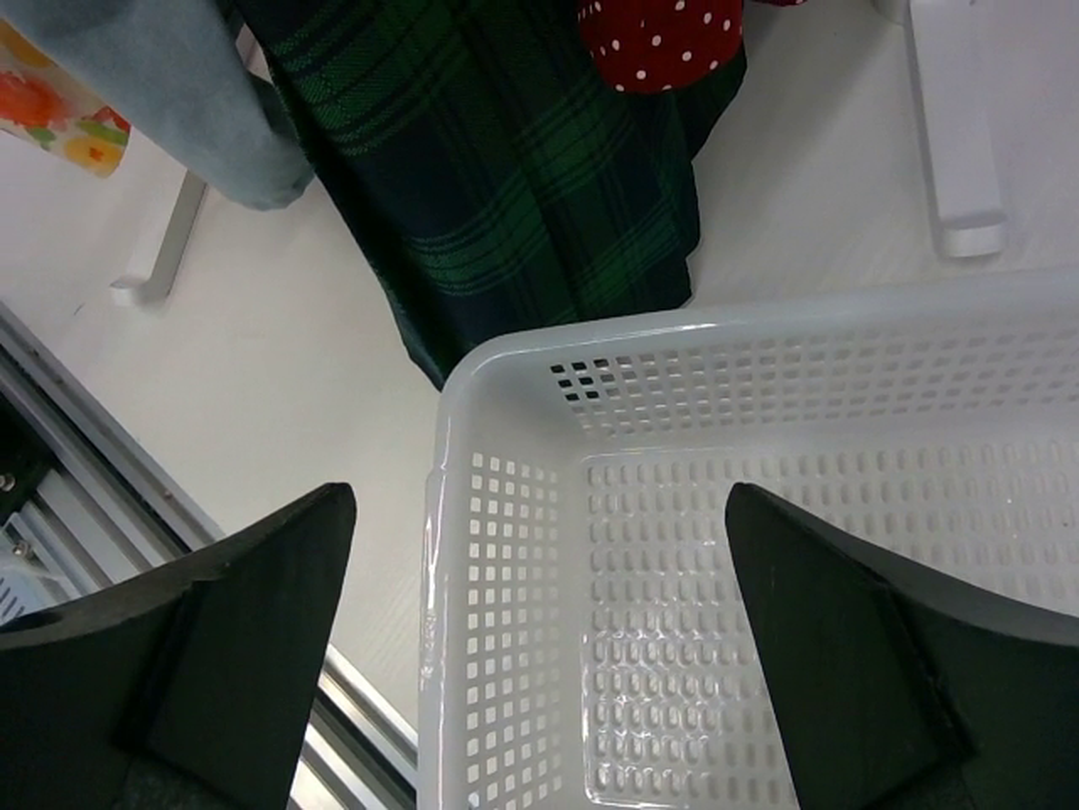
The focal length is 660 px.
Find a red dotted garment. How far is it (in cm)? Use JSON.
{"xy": [649, 46], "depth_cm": 21.6}
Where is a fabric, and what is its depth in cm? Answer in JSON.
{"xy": [159, 59], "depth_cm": 28.6}
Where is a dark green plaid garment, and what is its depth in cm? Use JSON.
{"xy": [515, 194], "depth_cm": 25.3}
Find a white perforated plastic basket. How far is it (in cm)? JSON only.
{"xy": [907, 412], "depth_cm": 32.4}
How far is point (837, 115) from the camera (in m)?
0.39
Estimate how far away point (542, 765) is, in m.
0.32
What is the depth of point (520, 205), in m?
0.26
